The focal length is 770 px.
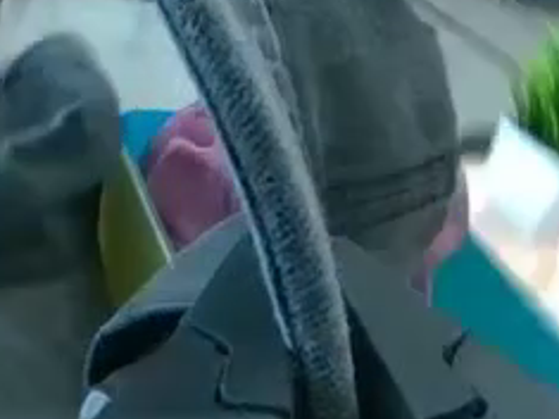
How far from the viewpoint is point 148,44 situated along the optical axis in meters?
2.623

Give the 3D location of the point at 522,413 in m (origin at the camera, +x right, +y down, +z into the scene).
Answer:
(0.019, 0.016, 0.063)

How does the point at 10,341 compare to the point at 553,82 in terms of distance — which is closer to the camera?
the point at 10,341

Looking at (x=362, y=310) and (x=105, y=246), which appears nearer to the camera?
(x=362, y=310)

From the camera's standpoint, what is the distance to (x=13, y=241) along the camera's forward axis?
0.384 m

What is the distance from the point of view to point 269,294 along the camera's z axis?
0.273ft

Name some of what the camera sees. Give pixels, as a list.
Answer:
- held cap (305,34)

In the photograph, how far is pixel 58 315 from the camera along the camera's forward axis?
1.278 ft

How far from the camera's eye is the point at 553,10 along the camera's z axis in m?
4.070

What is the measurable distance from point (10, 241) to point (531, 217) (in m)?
0.391

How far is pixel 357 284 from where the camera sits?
89 millimetres

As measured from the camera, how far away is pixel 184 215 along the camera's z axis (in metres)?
0.392

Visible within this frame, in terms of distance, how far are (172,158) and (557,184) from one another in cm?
30.7

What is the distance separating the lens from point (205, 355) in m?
0.071

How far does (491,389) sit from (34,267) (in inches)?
14.07

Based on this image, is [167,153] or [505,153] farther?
[505,153]

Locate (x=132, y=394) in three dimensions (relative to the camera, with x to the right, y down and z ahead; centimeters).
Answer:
(-1.2, 1.5, 6.4)

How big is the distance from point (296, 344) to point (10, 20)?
2.686 m
